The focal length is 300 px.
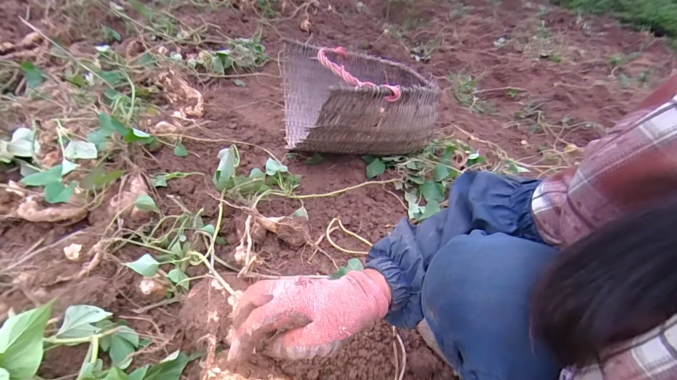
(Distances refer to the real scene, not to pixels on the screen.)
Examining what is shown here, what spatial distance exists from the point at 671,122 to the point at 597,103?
85.62 inches

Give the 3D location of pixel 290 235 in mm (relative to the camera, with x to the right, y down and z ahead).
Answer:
(-102, 97, 646)

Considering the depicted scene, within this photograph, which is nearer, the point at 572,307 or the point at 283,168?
the point at 572,307

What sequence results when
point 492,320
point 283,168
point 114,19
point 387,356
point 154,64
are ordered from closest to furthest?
1. point 492,320
2. point 387,356
3. point 283,168
4. point 154,64
5. point 114,19

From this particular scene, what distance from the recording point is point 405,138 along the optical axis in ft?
2.551

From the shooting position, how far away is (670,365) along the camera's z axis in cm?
15.2

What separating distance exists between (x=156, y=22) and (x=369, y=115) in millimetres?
1136

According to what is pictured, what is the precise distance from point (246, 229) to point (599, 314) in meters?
0.556

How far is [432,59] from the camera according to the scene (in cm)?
244.2

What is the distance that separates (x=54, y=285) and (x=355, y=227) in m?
0.549

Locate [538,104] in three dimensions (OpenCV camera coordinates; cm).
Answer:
(123.2, -53.1, 187.0)

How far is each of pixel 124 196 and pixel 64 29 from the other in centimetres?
106.6

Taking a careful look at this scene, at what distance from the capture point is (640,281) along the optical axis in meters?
0.163

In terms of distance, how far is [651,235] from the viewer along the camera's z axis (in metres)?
0.163

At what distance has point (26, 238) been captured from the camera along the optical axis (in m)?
0.569

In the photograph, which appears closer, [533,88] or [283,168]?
[283,168]

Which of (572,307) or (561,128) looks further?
(561,128)

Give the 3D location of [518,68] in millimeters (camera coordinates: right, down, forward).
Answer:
(1311, -886, 2210)

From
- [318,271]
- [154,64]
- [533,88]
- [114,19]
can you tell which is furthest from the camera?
[533,88]

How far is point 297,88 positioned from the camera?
39.70 inches

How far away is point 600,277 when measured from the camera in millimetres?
175

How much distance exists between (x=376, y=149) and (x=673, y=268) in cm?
66.8

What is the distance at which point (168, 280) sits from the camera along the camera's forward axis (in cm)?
51.9
